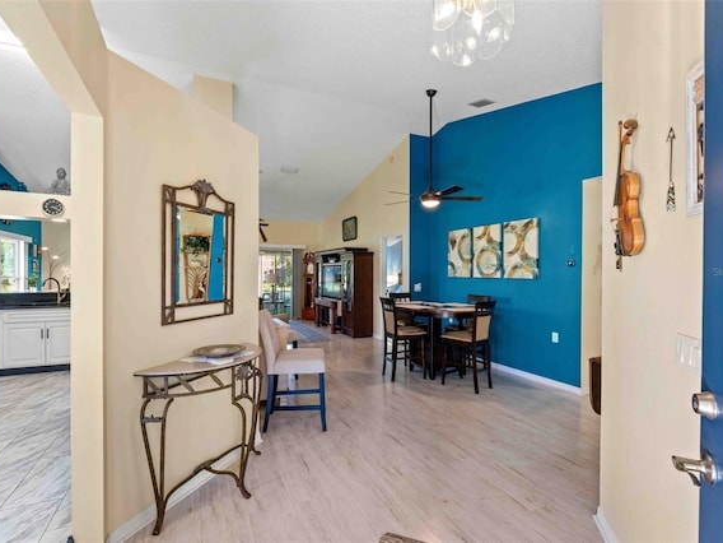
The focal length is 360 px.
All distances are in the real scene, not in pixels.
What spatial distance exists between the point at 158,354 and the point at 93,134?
1141mm

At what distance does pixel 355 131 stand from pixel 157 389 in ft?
17.5

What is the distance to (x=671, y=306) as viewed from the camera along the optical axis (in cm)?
132

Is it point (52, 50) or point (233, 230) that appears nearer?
point (52, 50)

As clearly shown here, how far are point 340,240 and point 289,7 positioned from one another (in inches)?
247

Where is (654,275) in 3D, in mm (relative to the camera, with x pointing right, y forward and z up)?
(1138, 1439, -17)

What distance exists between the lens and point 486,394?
397 cm

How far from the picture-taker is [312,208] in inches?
368

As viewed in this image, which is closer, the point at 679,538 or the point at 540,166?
the point at 679,538

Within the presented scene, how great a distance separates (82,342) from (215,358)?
2.06 feet

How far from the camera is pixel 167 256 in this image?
1996mm

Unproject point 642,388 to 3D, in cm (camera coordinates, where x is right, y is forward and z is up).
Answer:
(116, 154, -48)

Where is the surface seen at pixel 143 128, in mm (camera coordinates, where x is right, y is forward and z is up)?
(-1150, 1870, 754)

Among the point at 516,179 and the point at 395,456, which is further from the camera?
the point at 516,179

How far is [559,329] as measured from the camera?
424 cm

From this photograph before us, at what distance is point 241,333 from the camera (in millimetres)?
2630

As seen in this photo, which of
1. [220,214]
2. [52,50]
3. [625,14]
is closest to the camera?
[52,50]

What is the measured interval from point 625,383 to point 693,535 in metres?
0.62

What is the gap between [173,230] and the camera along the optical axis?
2.02 m

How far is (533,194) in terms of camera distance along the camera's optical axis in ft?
14.9

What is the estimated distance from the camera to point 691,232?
3.92 ft

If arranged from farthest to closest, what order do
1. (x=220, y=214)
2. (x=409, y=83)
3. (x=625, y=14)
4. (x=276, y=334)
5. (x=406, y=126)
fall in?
1. (x=406, y=126)
2. (x=409, y=83)
3. (x=276, y=334)
4. (x=220, y=214)
5. (x=625, y=14)

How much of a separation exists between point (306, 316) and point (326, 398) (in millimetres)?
6709
